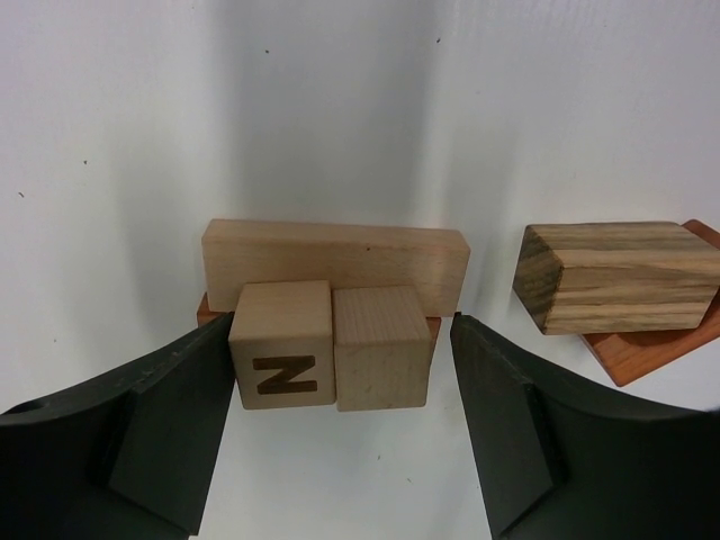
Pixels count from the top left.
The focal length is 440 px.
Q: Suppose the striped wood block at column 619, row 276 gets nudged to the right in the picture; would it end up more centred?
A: no
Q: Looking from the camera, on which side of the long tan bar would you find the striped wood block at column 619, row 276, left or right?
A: right
